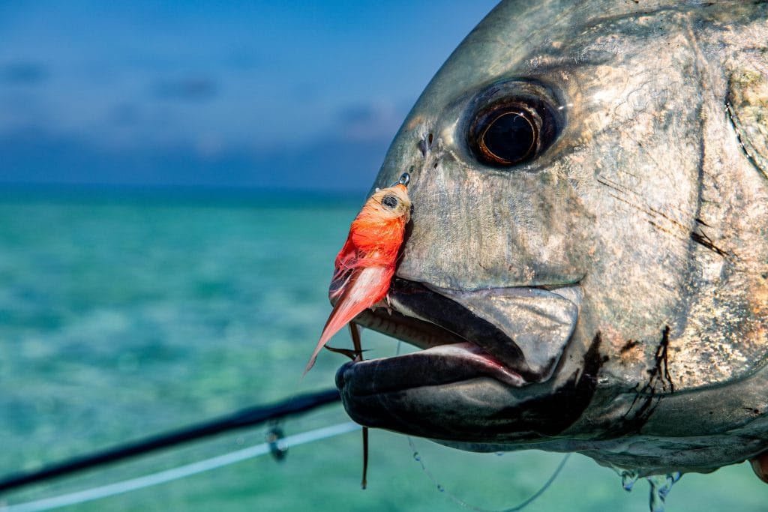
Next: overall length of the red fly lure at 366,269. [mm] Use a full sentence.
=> Tip to tip, the red fly lure at 366,269 measures about 120 millimeters.
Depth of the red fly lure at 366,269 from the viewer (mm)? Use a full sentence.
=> The red fly lure at 366,269 is at a depth of 468 millimeters.
